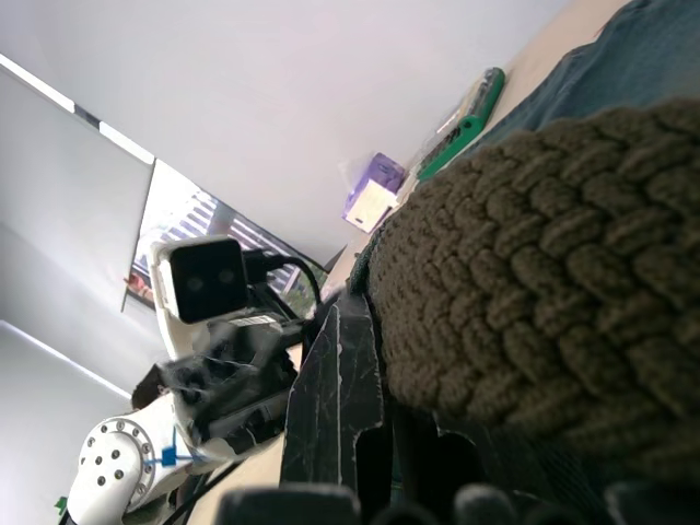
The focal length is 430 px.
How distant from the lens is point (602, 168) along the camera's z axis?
5.5 centimetres

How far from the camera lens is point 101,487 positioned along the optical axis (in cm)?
24.5

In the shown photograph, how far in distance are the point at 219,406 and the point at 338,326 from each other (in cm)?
11.4

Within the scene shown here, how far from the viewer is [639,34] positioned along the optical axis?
27.3 cm

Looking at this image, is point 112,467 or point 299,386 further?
point 112,467

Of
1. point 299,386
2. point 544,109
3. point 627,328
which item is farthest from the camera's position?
point 544,109

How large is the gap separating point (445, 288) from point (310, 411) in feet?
0.086

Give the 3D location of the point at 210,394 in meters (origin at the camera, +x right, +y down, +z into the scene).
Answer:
(-0.055, 0.051, 0.166)

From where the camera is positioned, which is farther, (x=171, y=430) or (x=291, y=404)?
(x=171, y=430)

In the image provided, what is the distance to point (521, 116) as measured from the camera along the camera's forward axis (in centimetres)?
39.7

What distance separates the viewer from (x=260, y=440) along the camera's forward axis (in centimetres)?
17.7

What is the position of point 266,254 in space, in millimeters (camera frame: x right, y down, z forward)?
(-49, -4, 246)

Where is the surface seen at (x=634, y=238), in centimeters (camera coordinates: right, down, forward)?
(3.2, -0.3, 4.8)

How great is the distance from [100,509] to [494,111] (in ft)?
1.783

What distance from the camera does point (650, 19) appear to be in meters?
0.270

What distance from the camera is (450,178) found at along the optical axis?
6.8cm

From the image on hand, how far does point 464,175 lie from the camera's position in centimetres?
6.6

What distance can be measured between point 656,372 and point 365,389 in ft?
0.115

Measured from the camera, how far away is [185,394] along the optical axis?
0.177m

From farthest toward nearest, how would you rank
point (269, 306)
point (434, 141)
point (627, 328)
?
point (434, 141) → point (269, 306) → point (627, 328)

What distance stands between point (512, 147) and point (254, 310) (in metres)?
0.188

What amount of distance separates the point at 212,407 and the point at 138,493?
5.28 inches

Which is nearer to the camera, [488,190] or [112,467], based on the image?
[488,190]
